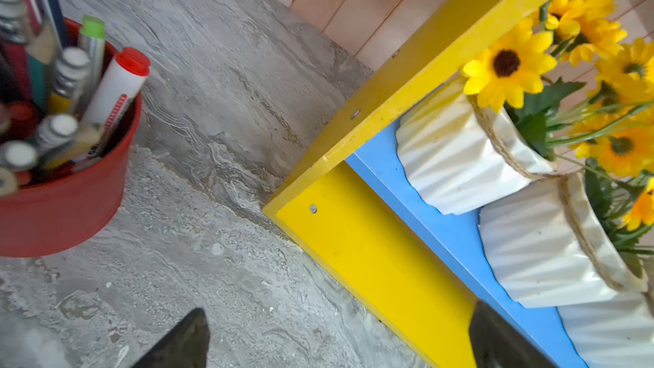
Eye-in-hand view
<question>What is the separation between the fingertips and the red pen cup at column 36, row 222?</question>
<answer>16.3 cm</answer>
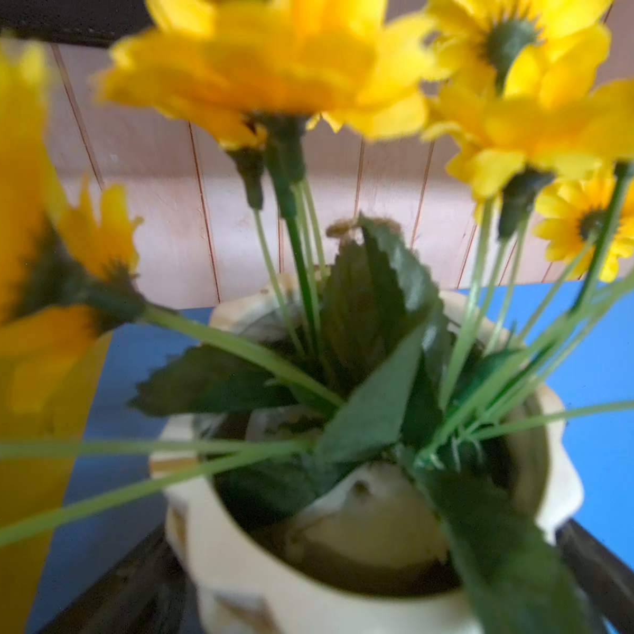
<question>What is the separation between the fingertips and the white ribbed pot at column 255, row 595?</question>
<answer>4.7 cm</answer>
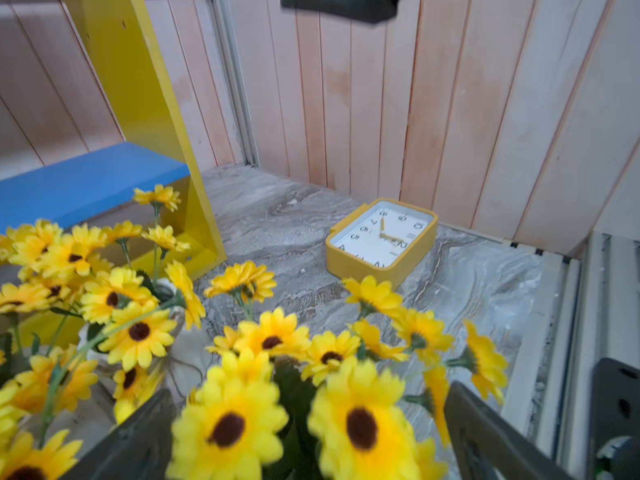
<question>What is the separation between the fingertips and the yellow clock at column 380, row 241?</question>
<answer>28.3 cm</answer>
